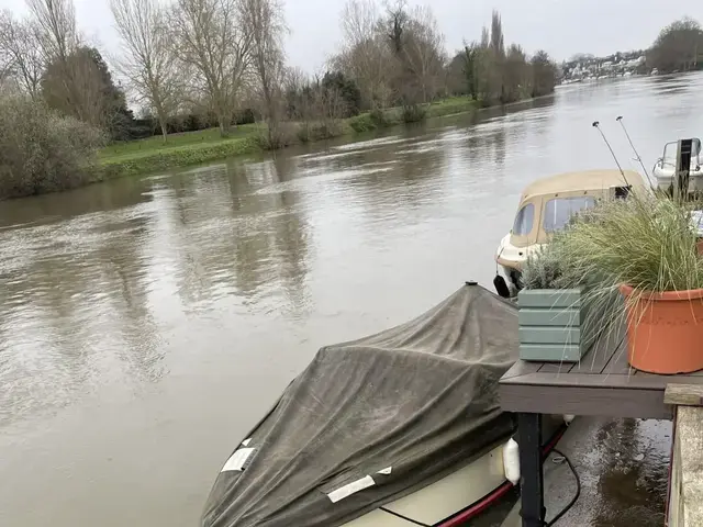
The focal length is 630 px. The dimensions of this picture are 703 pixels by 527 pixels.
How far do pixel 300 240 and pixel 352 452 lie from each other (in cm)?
1364

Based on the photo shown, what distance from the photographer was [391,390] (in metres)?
5.31

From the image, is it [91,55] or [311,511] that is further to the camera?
[91,55]

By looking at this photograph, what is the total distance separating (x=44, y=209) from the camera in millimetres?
31859

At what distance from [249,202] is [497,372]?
22.2 m

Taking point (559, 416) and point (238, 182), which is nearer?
point (559, 416)

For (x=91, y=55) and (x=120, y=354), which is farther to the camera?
(x=91, y=55)

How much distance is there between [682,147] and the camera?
1093 centimetres

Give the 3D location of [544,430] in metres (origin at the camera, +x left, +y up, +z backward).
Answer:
(-1.85, -1.61, -6.02)

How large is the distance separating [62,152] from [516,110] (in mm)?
49569

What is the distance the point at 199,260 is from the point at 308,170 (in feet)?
63.5

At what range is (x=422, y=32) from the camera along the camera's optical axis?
75.6m

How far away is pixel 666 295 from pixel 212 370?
7547 millimetres

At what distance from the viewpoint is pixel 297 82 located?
190ft

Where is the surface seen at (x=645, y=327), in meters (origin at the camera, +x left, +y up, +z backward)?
(-1.77, -0.39, -3.79)

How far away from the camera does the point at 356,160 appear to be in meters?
37.5

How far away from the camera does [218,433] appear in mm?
8000

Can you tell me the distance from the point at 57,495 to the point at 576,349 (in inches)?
238

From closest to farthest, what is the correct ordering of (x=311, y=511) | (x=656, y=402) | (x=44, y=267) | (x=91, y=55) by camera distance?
(x=656, y=402) < (x=311, y=511) < (x=44, y=267) < (x=91, y=55)

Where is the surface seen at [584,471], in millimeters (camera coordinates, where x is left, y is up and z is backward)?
(-2267, -2022, -6098)

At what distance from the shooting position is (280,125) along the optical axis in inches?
2053

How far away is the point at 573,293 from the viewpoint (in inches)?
160

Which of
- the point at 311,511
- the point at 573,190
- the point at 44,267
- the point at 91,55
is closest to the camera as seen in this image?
the point at 311,511
